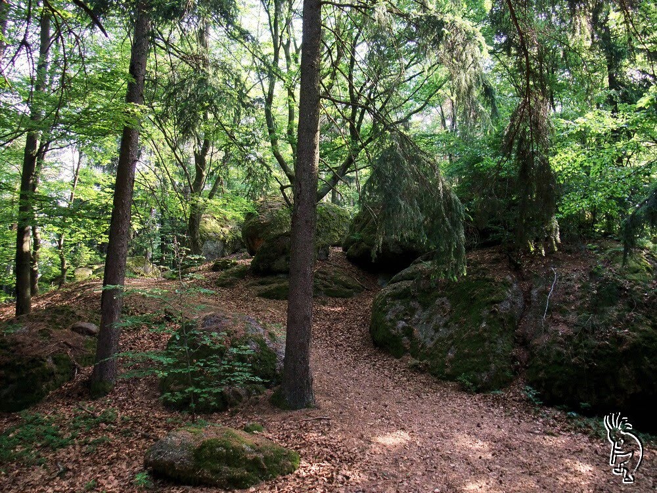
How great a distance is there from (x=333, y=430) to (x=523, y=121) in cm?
509

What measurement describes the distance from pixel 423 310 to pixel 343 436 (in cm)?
447

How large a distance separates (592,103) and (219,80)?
237 inches

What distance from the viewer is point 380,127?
6.36 meters

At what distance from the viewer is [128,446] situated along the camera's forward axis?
515 cm

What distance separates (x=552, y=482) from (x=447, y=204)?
4.12 metres

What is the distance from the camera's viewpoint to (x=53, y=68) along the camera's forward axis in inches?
255

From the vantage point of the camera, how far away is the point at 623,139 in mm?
7082

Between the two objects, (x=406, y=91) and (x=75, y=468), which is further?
(x=406, y=91)

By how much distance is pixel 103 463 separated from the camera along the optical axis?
4773 millimetres

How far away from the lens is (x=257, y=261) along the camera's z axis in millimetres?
13234

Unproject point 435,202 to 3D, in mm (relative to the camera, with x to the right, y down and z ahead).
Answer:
(1806, -739, 6367)

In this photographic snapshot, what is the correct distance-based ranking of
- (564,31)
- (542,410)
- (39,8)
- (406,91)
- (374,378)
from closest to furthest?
(39,8) → (564,31) → (542,410) → (374,378) → (406,91)

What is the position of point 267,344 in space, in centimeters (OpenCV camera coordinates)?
(-121, 193, 739)

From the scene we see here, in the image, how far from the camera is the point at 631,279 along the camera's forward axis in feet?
23.5

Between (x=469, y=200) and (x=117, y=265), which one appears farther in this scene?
(x=469, y=200)

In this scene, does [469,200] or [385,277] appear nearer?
[469,200]

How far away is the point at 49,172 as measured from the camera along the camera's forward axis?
43.4 ft

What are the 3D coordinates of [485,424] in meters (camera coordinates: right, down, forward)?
(2.48, 2.81, 5.93)

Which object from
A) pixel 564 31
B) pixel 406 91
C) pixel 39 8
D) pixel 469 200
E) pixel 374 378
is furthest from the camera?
pixel 406 91

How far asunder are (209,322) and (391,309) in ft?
14.4

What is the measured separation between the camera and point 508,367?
721 centimetres

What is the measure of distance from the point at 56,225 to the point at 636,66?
1013cm
